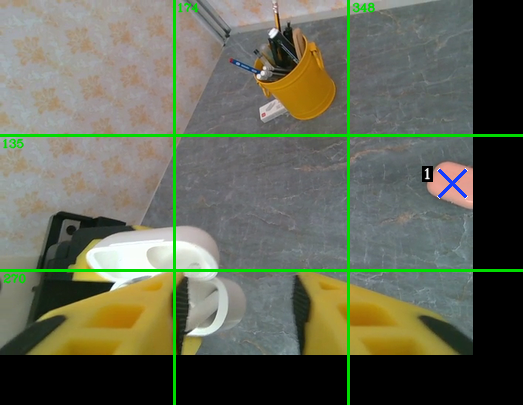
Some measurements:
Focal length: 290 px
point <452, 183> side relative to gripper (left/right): Right
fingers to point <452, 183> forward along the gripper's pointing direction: 0.222 meters
